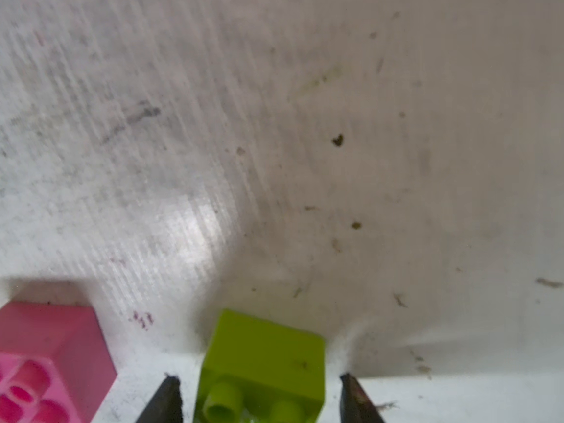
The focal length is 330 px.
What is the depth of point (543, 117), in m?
0.066
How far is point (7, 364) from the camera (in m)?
0.094
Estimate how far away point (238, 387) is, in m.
0.082
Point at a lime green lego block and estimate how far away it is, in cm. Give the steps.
Position in the image: (261, 386)
Edge pixels: (199, 380), (318, 414)
Apparent size = √((318 − 199)² + (414 − 380)²) = 124 px
Actual size ≈ 3.1 cm
Distance from the camera = focal length × actual size / apparent size = 330 × 3.1 / 124 = 8.2 cm
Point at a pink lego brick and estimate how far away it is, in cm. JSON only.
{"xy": [35, 358], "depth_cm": 9.2}
